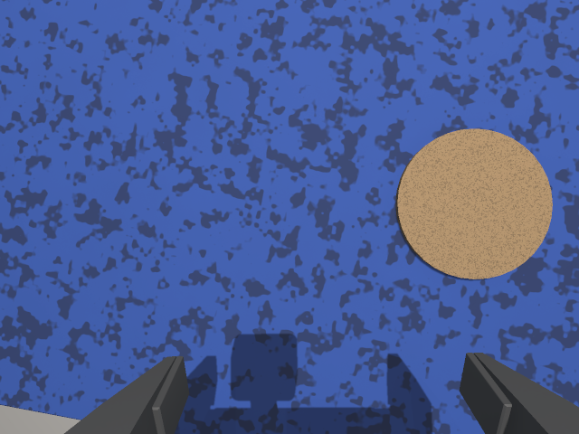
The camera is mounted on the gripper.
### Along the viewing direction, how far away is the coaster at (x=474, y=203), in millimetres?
185 mm

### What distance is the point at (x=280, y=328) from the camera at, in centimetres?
19.2 cm

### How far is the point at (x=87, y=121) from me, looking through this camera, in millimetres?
202 mm

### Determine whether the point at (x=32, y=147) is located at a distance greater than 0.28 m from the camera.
nope

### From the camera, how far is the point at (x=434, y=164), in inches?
7.3 in

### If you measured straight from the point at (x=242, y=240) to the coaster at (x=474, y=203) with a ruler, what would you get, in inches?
5.7 in

